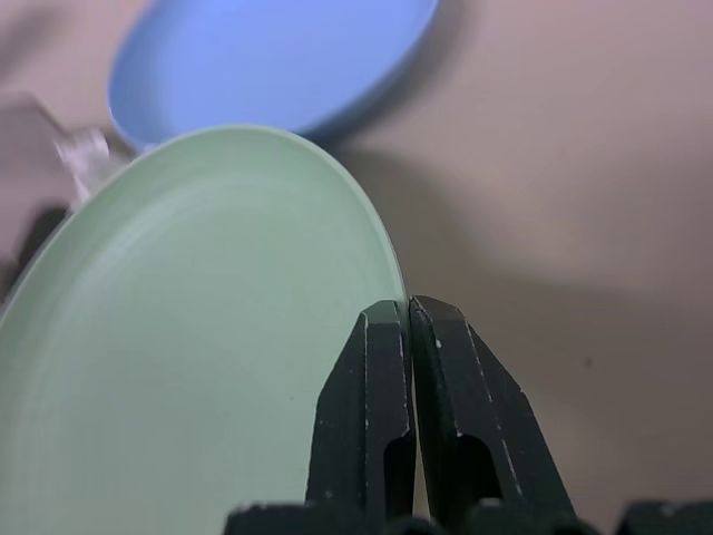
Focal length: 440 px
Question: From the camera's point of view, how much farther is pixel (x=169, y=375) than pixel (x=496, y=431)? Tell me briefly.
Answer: 3.4 inches.

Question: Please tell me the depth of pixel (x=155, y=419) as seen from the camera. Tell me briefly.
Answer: Depth: 5.7 inches.

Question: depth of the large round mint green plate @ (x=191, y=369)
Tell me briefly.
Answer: Its depth is about 5.7 inches.

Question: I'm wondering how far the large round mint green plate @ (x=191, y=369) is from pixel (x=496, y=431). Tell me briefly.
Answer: Just about 4.4 inches.

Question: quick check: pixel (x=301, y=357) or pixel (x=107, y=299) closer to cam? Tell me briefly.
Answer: Pixel (x=301, y=357).

